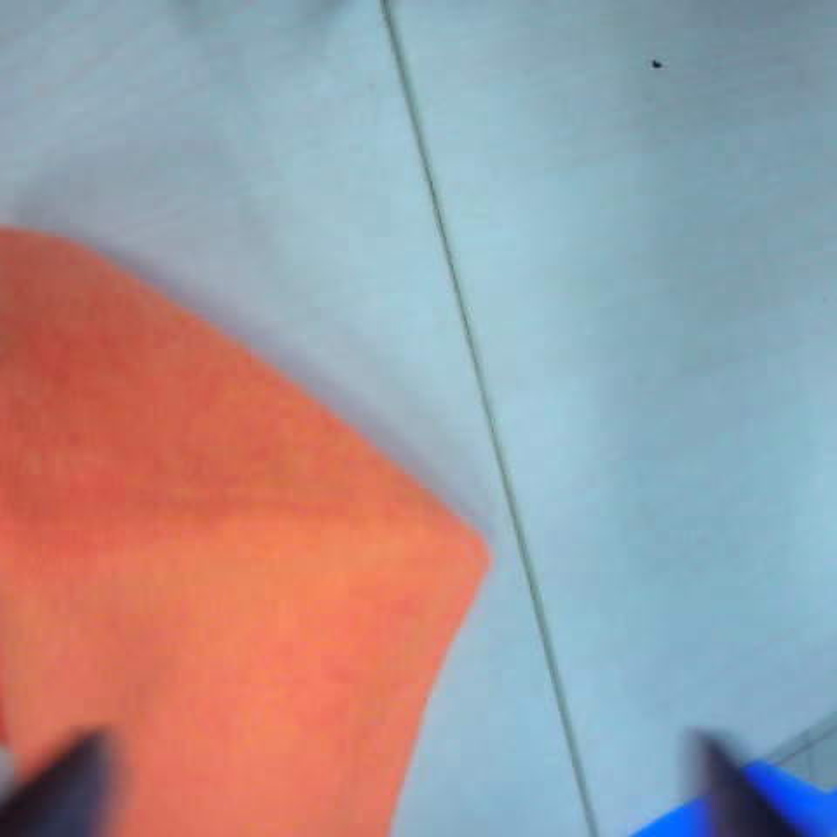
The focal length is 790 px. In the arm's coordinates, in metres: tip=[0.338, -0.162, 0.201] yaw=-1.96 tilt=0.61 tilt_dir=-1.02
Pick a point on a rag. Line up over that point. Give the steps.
Rag: at (166, 578)
Going straight down, the gripper lands at: (244, 528)
Error right in the picture: about -0.022 m
Error up in the picture: about -0.013 m
Picture right, in the arm's axes = (cos(yaw), sin(yaw)) = (cos(-1.96), sin(-1.96)) = (-0.379, -0.925)
Picture up, in the arm's axes = (-sin(yaw), cos(yaw)) = (0.925, -0.379)
Move = error right * picture right + error up * picture up = -0.022 * (-0.379, -0.925) + (-0.013) * (0.925, -0.379) = (-0.004, 0.025) m
New position = tip + move = (0.338, -0.162) + (-0.004, 0.025) = (0.334, -0.137) m
Distance to move = sqrt((-0.004)^2 + 0.025^2) = 0.025 m
Lined up before moving (within 0.02 m)? 0.025 >= 0.02, so no
